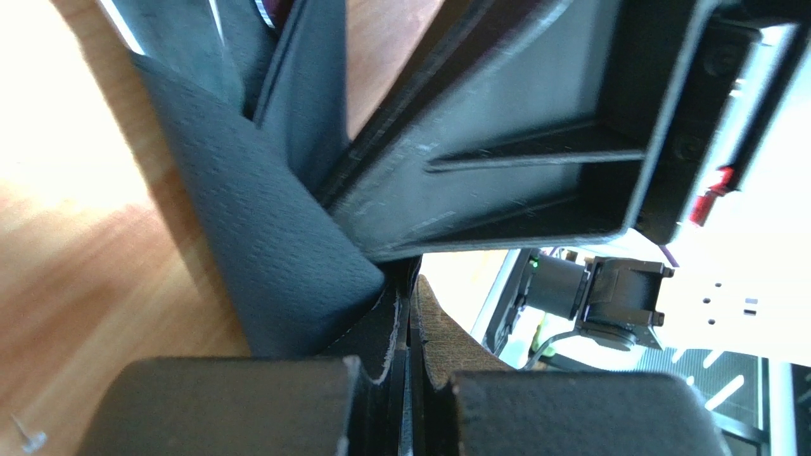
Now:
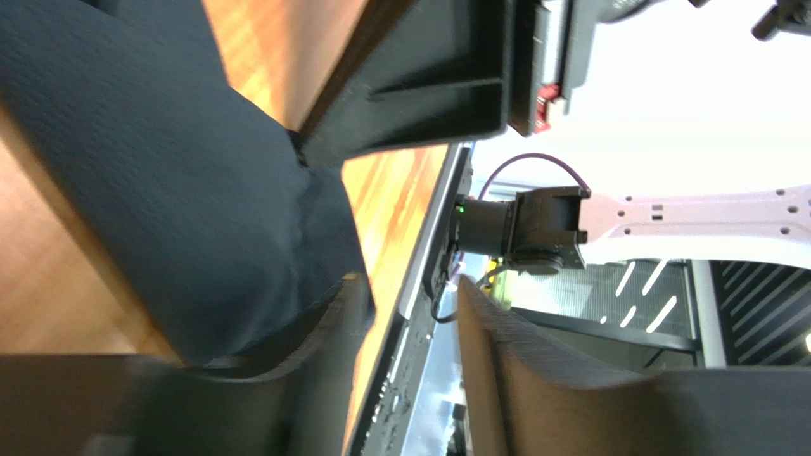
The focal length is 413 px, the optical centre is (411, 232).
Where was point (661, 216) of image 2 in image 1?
[755, 312]
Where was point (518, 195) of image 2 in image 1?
[597, 259]
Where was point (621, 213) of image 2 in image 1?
[707, 300]
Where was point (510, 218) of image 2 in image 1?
[585, 283]
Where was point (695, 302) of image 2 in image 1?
[767, 388]
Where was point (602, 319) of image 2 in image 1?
hidden
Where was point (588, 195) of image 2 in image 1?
[671, 274]
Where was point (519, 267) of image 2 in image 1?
[589, 336]
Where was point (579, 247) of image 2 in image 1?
[654, 329]
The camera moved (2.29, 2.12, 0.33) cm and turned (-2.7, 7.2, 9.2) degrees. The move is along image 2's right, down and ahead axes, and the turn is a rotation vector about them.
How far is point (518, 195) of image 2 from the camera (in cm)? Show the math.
In image 1: (597, 259)
Lens distortion: small
With the camera's turn undone = (597, 259) rotated by (2.7, -7.2, -9.2) degrees = (538, 214)
Disparity in x = 538 - 518 = 20 px
Pixels from centre = 538 - 411 = 127 px
Depth = (focal length · move right - pixels from centre · move ahead) / disparity = (413 · 2.29 - 127 · 0.33) / 20 = (945.77 - 41.91) / 20 = 903.86 / 20 = 45.2 cm
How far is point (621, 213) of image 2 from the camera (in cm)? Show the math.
In image 1: (707, 300)
Lens distortion: small
With the camera's turn undone = (707, 300) rotated by (2.7, -7.2, -9.2) degrees = (639, 236)
Disparity in y = 236 - 213 = 23 px
Pixels from centre = 236 - 232 = 4 px
Depth = (focal length · move down - pixels from centre · move ahead) / disparity = (413 · 2.12 - 4 · 0.33) / 23 = (875.56 - 1.32) / 23 = 874.24 / 23 = 38.0 cm
